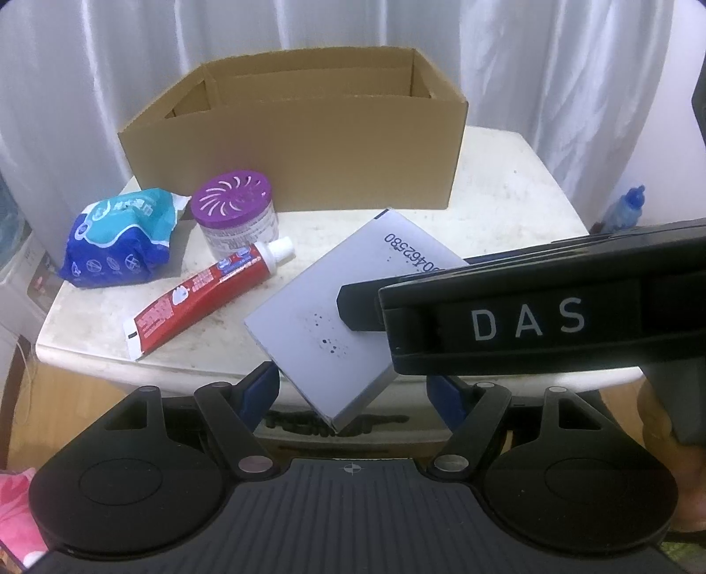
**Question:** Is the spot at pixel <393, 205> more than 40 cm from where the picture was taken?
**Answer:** no

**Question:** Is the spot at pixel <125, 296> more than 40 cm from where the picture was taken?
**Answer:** no

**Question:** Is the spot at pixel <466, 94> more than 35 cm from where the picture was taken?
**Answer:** yes

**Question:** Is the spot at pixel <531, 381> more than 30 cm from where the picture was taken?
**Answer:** no

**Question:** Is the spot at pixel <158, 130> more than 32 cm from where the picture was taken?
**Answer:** no

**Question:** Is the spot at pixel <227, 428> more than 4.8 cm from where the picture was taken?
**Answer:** yes

